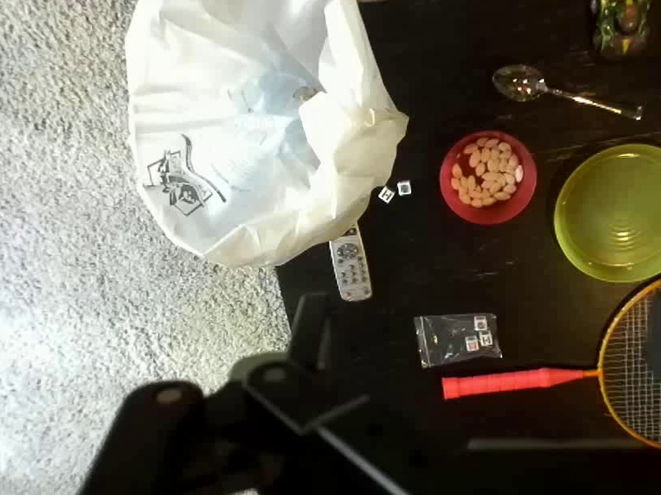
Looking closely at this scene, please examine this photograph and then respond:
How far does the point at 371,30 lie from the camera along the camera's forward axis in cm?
75.2

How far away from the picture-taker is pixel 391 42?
2.464ft

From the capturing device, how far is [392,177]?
2.638 feet

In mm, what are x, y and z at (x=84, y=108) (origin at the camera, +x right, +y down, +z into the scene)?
(-540, -309, 1359)

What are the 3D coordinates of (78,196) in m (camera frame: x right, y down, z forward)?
(-0.579, -0.118, 1.424)

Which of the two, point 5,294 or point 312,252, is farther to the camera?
point 5,294

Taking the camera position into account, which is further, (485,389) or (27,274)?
(27,274)

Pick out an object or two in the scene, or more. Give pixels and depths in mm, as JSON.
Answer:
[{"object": "plate", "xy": [625, 212], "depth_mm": 756}, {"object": "table", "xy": [442, 43], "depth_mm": 739}, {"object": "bin bag", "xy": [224, 33], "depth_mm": 527}, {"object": "bowl", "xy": [494, 214], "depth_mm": 786}, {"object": "green toy car", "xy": [623, 24], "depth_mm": 678}]

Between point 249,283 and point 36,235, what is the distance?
0.52 metres

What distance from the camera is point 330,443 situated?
90 mm

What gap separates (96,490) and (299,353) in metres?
0.05

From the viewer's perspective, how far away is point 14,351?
1.59 m

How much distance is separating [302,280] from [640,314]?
475 mm

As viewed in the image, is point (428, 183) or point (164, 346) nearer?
point (428, 183)

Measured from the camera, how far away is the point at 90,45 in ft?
4.30

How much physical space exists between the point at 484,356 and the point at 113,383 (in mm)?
1067

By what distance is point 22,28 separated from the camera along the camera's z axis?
1326 millimetres

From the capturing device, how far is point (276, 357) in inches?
4.81
